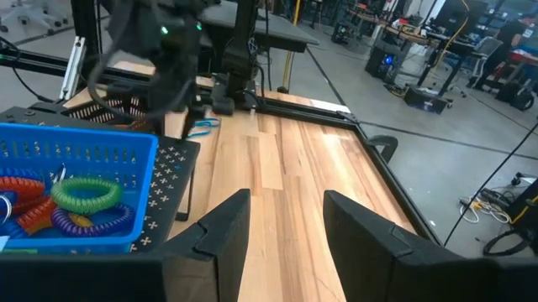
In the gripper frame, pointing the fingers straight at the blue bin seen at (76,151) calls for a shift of 169 mm left and 22 mm down.
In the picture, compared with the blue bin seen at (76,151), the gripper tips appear lower.
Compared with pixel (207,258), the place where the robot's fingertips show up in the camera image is higher.
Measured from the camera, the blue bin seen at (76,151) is 225 mm away.
